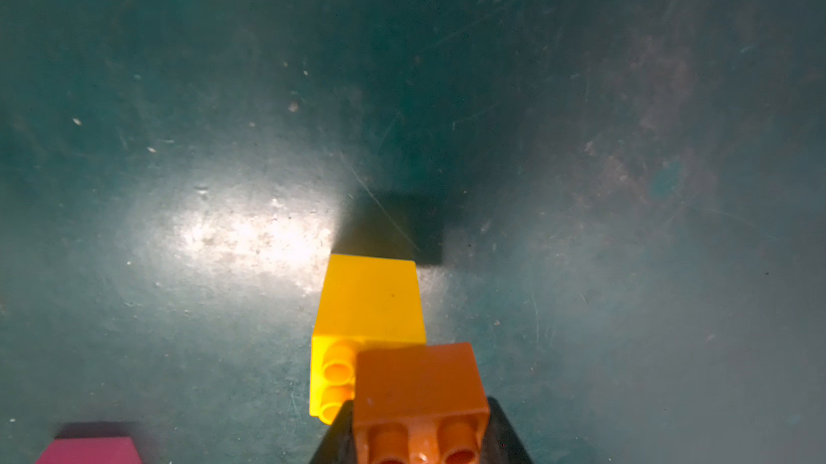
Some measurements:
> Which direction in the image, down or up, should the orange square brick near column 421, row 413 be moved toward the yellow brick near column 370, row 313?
up
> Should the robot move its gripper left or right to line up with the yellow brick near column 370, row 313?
left
